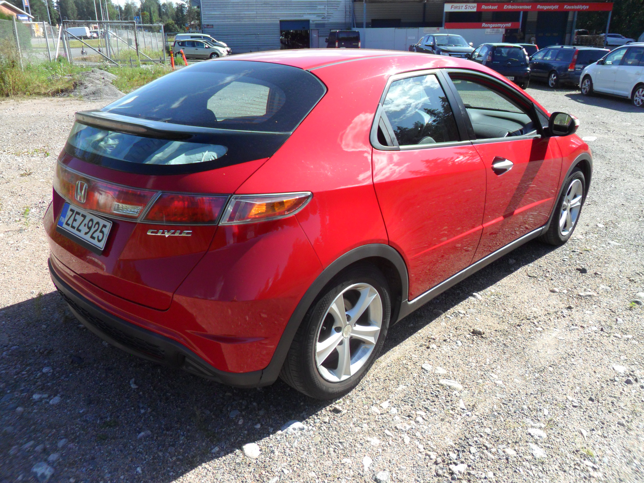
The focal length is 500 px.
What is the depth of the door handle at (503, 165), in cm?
289.3
